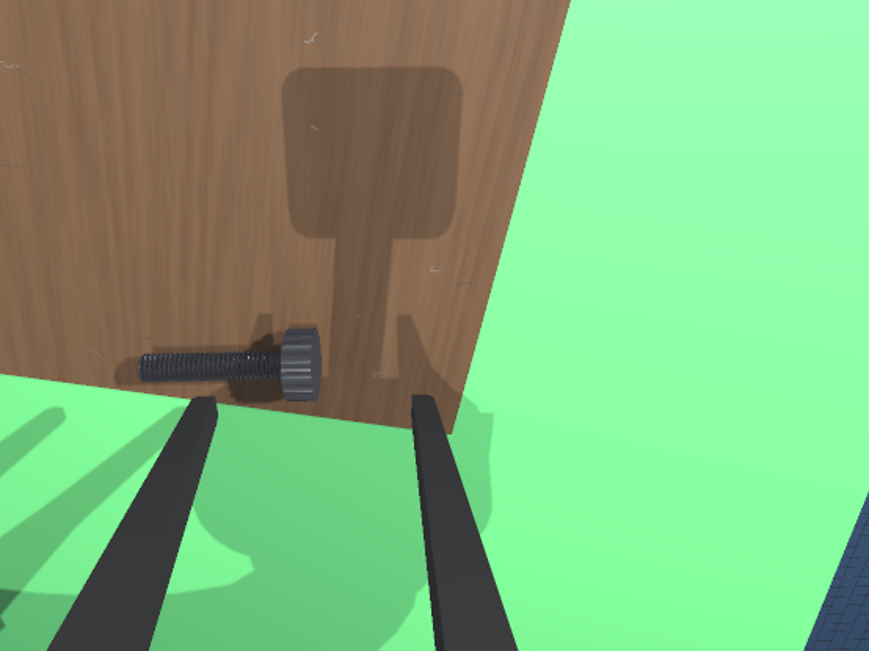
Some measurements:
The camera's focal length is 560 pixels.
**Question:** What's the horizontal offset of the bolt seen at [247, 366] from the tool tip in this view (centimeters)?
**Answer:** Left 2.8 centimeters

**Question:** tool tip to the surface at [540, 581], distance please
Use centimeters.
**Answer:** Roughly 20.0 centimeters

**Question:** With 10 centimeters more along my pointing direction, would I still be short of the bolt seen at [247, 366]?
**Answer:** No

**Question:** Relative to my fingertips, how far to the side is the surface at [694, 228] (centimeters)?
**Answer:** Right 11.3 centimeters

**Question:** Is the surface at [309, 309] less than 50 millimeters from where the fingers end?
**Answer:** No

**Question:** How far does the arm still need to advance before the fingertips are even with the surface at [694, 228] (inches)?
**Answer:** Roughly 2.8 inches

